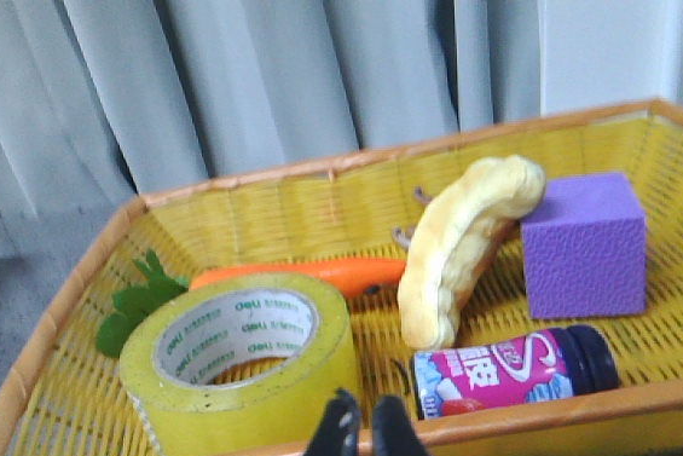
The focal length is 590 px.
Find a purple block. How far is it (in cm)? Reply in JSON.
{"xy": [585, 235], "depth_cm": 30.6}
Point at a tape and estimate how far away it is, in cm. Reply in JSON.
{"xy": [230, 323], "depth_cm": 33.6}
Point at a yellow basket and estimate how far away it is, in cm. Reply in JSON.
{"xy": [64, 416], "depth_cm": 27.8}
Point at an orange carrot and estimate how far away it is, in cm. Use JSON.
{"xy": [357, 277], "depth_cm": 36.3}
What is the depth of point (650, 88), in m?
0.575
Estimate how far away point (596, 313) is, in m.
0.329
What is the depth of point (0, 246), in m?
0.583
